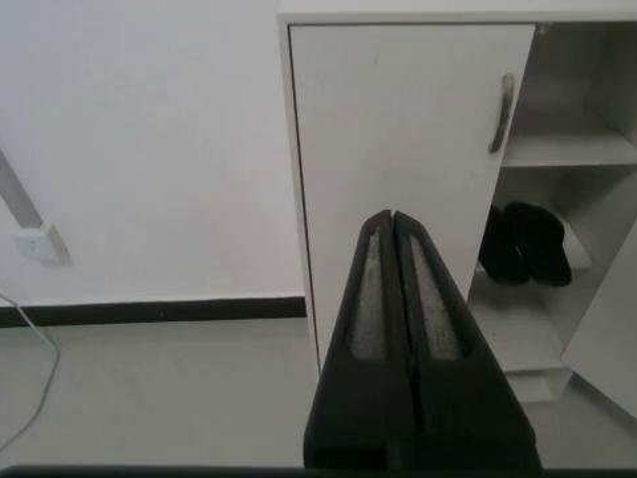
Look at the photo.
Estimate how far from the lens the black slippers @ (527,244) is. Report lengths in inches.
30.8
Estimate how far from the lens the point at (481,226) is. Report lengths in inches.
23.8
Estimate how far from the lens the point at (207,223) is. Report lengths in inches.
38.8
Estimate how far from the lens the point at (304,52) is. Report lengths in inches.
17.7
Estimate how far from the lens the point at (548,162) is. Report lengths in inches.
23.7
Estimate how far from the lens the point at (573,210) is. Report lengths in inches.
32.6
